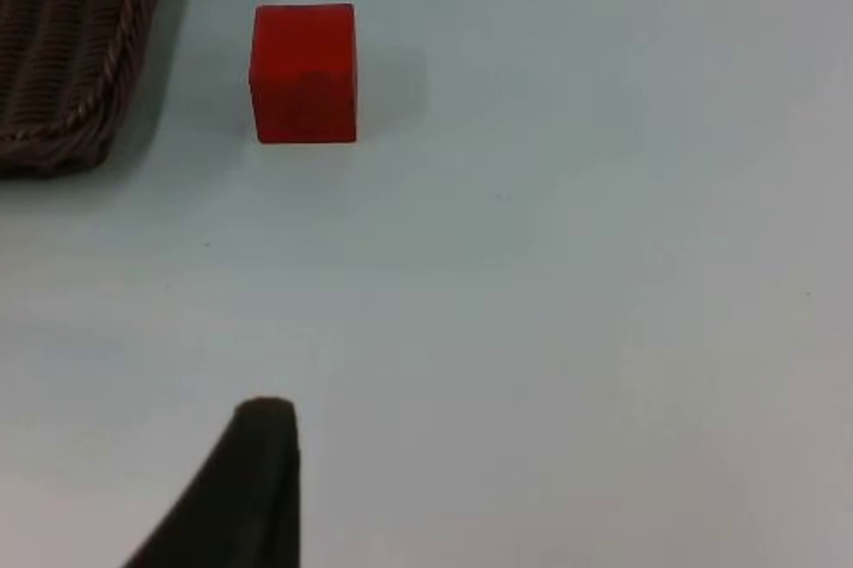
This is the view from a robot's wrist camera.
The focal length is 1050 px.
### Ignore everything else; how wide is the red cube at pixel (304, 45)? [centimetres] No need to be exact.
5 cm

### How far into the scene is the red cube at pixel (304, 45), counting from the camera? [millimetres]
493 mm

